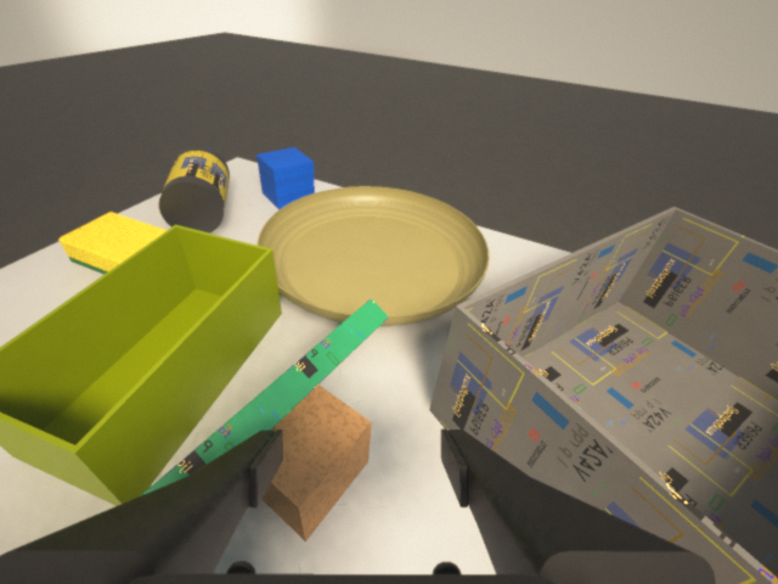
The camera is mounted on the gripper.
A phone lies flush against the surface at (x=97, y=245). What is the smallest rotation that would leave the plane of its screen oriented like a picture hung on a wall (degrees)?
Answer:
88
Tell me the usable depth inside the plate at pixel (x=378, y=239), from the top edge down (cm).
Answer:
2.7
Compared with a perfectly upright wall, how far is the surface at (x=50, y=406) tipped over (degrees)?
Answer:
0
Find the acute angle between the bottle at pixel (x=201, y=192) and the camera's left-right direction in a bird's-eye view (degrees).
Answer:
77
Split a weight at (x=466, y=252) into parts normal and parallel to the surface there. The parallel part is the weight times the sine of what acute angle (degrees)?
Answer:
36
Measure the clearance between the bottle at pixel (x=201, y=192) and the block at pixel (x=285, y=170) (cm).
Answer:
3.6
